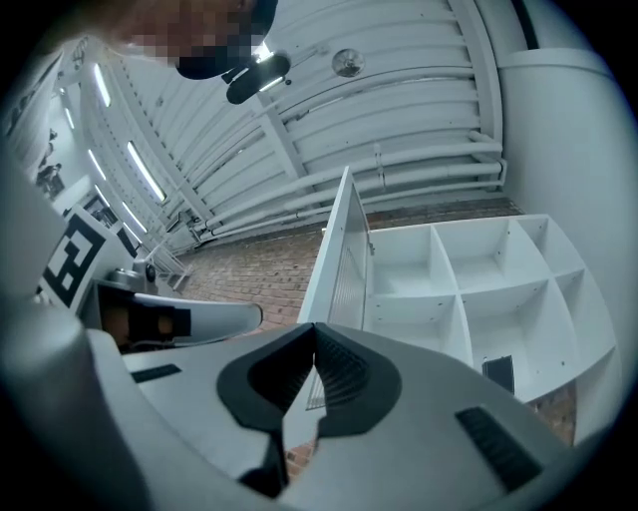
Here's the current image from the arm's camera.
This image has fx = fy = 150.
Question: distance from pixel (194, 180) to pixel (396, 217) (metres)? Leave out the unit.
Answer: 2.82

Question: How far is pixel (231, 264) from me, looking through this camera (metres)? Leave out the unit.
Answer: 1.60

Question: Guess how far pixel (299, 149) is from the lens. I need it in metres. Leave out the unit.
Answer: 1.34

Question: Give me the direct distance from pixel (299, 149) to pixel (434, 277). I need it in metres. Leave out the unit.
Answer: 1.54

